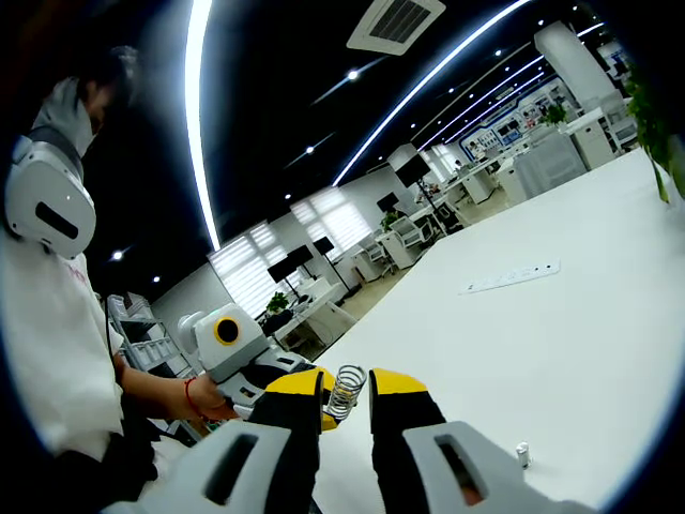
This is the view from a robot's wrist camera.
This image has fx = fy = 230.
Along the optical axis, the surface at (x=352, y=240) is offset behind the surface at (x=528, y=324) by 17.5 ft.
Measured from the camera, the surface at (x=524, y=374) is 0.7 ft away.
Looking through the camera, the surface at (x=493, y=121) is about 15.7 ft away.
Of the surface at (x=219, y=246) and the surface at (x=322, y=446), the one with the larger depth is the surface at (x=219, y=246).
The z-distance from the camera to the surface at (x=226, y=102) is 5.9 ft.
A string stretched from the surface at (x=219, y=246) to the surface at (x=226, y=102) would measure 10.5 ft.
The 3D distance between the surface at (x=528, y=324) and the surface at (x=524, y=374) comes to 0.4 ft.
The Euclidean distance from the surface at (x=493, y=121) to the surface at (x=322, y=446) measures 26.1 ft.
